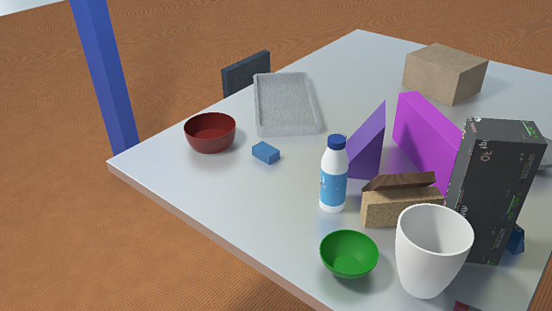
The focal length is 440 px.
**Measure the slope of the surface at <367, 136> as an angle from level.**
58°.

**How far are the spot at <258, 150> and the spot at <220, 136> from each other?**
12cm.

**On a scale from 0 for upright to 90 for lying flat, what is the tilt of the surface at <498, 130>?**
90°.

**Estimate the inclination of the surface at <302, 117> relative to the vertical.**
90°.

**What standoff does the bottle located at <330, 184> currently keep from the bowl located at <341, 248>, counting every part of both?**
8cm.

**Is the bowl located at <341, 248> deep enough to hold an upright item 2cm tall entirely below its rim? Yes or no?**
Yes.

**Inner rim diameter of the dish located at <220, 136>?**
11cm.

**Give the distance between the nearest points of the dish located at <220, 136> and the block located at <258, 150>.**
5cm.

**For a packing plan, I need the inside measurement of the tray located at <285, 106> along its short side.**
13cm.

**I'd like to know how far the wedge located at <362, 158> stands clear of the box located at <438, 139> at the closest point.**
5cm.

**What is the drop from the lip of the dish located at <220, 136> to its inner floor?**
4cm.

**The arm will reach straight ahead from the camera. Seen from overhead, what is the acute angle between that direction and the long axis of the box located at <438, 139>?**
13°.

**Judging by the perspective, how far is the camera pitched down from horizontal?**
35°.

